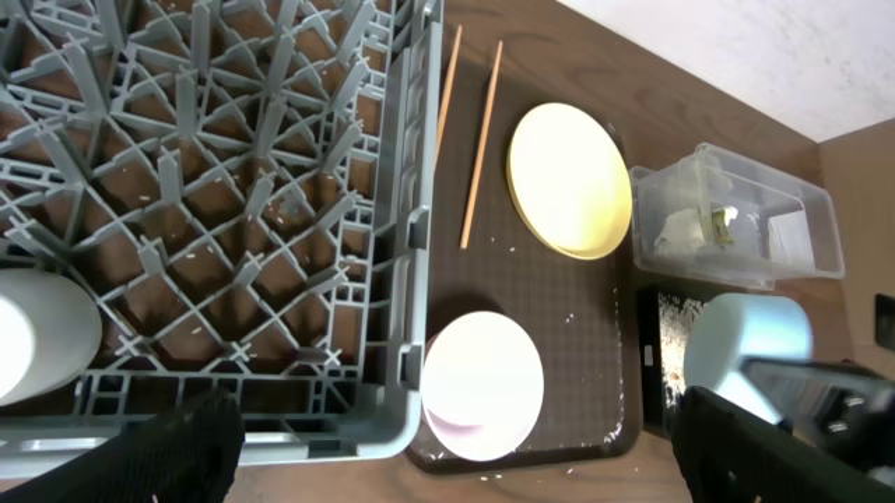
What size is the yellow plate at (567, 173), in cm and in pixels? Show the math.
True span: about 18.3 cm
Opposite edges: (545, 105), (591, 259)
Span in pixels = sqrt((591 - 545)^2 + (259 - 105)^2) = 161 px
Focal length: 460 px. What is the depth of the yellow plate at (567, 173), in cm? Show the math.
Distance from the camera = focal length * true span / span in pixels = 460 * 18.3 / 161 = 52.3 cm
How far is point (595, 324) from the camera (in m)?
0.51
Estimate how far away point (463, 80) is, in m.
0.49
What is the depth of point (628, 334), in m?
0.53
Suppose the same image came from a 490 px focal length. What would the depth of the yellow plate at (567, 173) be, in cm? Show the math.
Distance from the camera = focal length * true span / span in pixels = 490 * 18.3 / 161 = 55.7 cm
